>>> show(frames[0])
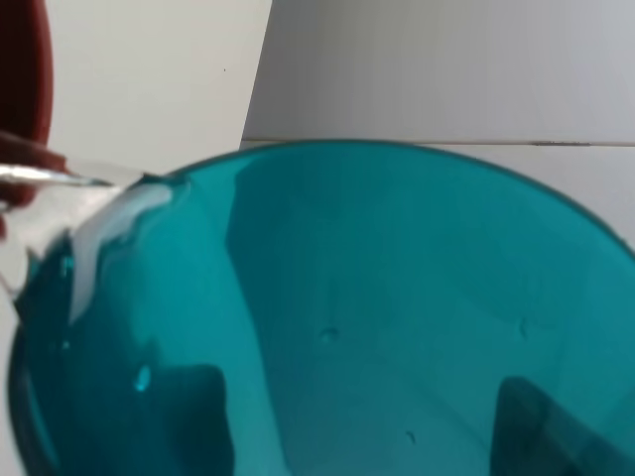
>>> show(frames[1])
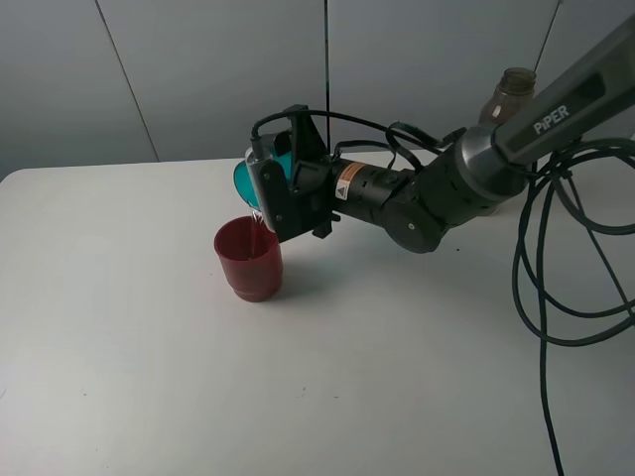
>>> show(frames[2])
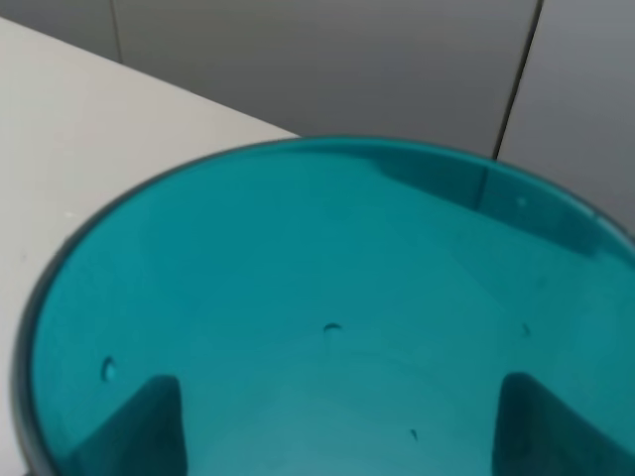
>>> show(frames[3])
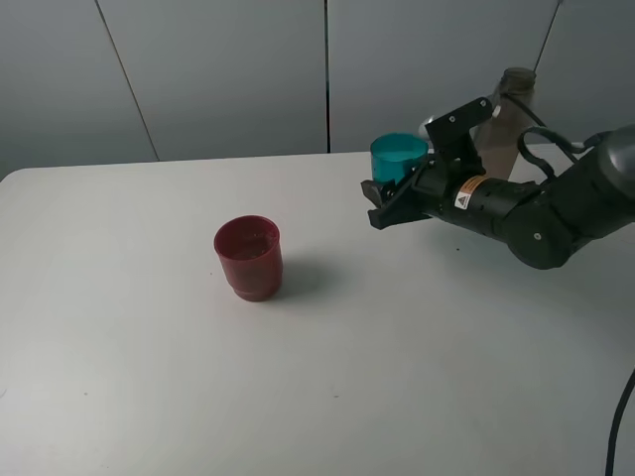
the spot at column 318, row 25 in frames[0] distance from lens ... 57.6 cm
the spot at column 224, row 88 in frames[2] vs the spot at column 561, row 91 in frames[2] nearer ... the spot at column 561, row 91 in frames[2]
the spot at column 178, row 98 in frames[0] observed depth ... 34.2 cm
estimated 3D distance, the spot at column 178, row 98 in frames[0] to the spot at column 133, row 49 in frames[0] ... 4.7 cm
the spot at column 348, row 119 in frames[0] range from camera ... 57.3 cm
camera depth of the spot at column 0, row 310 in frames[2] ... 29.0 cm
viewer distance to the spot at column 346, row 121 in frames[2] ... 52.6 cm
